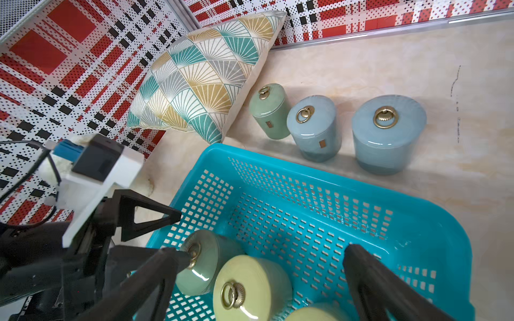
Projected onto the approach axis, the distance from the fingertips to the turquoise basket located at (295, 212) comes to 18.3 cm.
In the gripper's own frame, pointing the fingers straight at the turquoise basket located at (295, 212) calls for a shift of 6.4 cm to the right and 13.4 cm down.
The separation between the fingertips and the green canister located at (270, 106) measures 29.3 cm.
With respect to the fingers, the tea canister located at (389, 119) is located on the right.
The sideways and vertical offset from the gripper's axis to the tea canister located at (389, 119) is 16.3 cm to the right and 2.7 cm up.
